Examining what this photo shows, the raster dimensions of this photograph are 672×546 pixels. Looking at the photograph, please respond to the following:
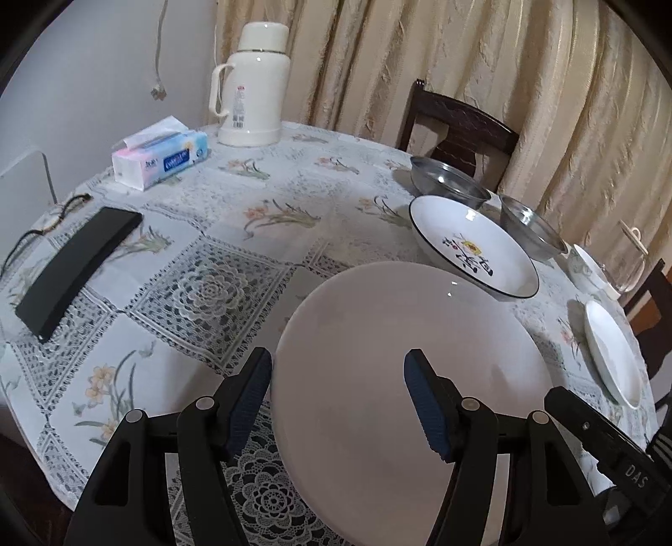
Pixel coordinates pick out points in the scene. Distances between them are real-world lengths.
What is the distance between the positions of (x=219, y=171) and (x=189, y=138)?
0.244 ft

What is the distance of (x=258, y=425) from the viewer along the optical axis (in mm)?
121

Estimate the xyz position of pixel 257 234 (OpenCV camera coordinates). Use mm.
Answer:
(-74, -47, 230)

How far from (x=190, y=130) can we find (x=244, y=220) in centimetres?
22.0

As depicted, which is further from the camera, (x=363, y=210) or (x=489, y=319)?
(x=363, y=210)

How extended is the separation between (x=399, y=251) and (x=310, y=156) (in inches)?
10.54

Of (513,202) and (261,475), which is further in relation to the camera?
(513,202)

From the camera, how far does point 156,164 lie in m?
0.246

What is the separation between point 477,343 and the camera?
0.566 ft

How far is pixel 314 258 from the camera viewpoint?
0.222 m

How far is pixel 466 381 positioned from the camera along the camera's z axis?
15.9cm

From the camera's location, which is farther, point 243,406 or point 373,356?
point 373,356

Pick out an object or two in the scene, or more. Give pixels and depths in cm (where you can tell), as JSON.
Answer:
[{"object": "cream thermos", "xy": [252, 84], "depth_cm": 32.0}, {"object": "tissue pack", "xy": [161, 160], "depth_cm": 25.0}, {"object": "large plain white plate", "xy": [377, 336], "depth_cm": 15.6}, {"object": "dark wooden chair", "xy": [457, 129], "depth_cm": 65.3}, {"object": "painted motif", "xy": [470, 247], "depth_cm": 29.6}, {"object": "black case", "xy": [76, 268]}]

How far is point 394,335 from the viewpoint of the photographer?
161mm

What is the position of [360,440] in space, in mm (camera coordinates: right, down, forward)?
(12, 79, 113)

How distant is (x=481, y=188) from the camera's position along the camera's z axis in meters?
0.376

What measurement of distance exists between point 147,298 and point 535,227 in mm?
589

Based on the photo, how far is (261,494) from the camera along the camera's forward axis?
9.4 cm
